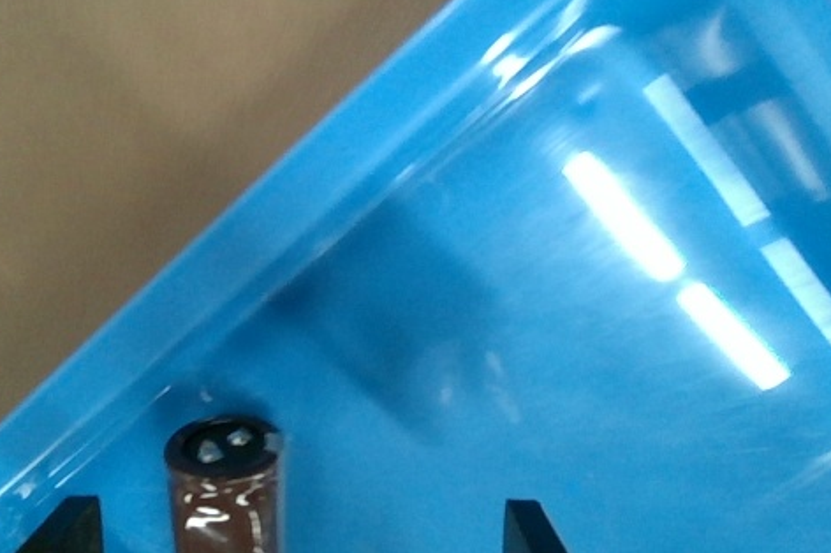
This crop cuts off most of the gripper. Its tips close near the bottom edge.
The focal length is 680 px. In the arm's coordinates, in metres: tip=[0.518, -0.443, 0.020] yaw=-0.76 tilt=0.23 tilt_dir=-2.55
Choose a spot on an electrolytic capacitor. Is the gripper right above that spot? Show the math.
Electrolytic capacitor: pixel (229, 541)
Spot straight below the gripper: (312, 476)
Offset right in the picture ≈ -0.018 m
Offset up in the picture ≈ 0.001 m
Picture right, in the arm's axes = (cos(yaw), sin(yaw)) = (cos(-0.76), sin(-0.76)) = (0.725, -0.689)
Picture up, in the arm's axes = (-sin(yaw), cos(yaw)) = (0.689, 0.725)
Move = offset right × picture right + offset up × picture up = -0.018 × (0.725, -0.689) + 0.001 × (0.689, 0.725) = (-0.012, 0.013) m
Target = tip + move = (0.518, -0.443) + (-0.012, 0.013) = (0.506, -0.430) m
Distance to move = √((-0.012)² + 0.013²) = 0.018 m
Lined up (within 0.02 m)? 0.018 < 0.02, so yes
